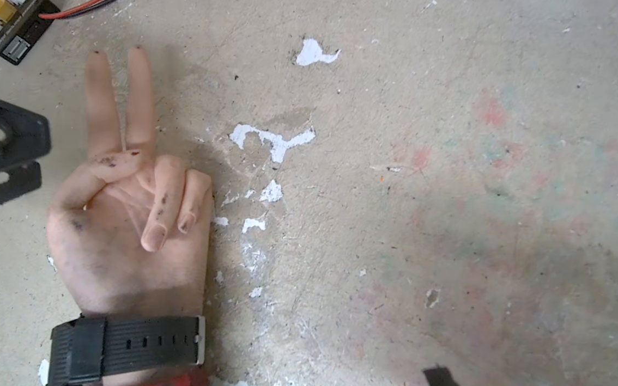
| the spot at (316,126) distance from lens | 24.3 centimeters. |
| estimated 3D distance, the spot at (209,111) to the spot at (206,205) | 7.6 centimeters. |
| camera depth of the spot at (393,336) | 19.4 centimeters. |
| depth of the spot at (244,385) | 20.8 centimeters. |
| depth to the spot at (209,111) | 27.2 centimeters. |
| depth of the spot at (333,120) | 24.1 centimeters. |
| nearest to cam (the spot at (206,205)|the spot at (271,34)) | The spot at (206,205). |
